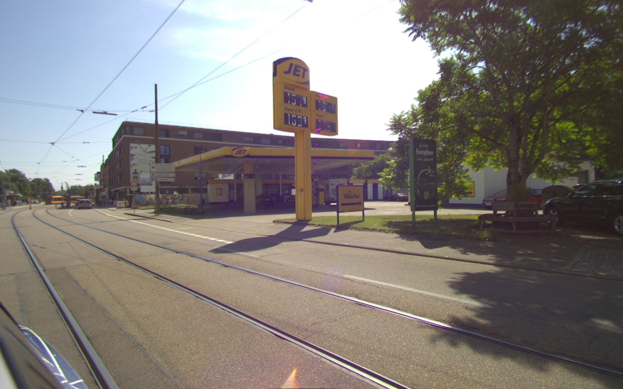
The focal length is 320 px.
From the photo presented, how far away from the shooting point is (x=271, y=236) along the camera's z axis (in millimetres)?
12516

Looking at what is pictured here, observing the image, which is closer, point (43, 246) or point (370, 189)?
point (43, 246)

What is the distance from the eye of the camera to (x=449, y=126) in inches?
515

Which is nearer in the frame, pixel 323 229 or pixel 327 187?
pixel 323 229

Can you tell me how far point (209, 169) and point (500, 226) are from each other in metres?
35.3

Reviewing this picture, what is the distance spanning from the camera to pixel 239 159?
29923 millimetres

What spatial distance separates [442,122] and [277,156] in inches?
640

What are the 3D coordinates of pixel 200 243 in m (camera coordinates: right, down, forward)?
(-3.51, 1.60, 10.67)

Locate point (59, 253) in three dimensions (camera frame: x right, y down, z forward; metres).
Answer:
(-7.00, 1.65, 9.16)

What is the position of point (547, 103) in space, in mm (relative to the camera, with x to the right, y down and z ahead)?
(7569, -2753, 10178)

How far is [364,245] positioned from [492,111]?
7.15 metres

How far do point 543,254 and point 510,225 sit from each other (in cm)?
339

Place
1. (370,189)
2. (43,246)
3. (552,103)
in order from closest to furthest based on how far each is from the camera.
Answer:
(552,103), (43,246), (370,189)

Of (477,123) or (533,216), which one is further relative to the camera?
(477,123)

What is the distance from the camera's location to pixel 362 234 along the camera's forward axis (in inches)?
457

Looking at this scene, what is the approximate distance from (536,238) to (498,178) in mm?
17428

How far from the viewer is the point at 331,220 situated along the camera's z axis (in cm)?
1552

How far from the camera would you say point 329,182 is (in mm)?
35162

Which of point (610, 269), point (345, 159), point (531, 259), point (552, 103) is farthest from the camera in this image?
point (345, 159)

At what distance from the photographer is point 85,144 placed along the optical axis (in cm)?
2476

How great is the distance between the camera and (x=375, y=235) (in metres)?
11.4

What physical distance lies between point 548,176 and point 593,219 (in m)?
4.44

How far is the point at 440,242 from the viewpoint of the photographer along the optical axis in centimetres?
931
